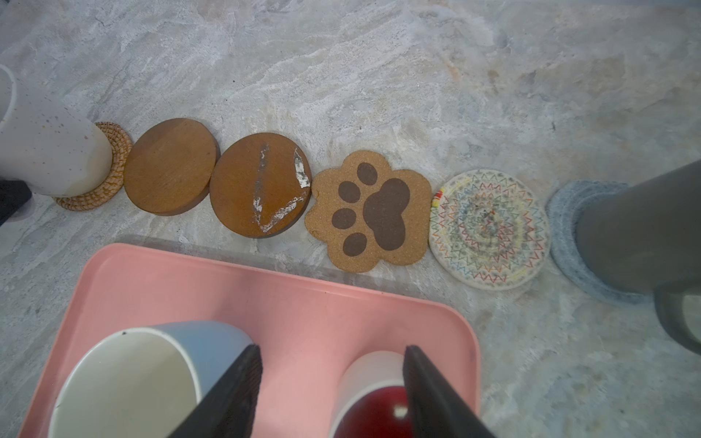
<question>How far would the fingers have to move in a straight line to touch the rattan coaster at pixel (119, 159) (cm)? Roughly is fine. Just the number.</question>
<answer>35</answer>
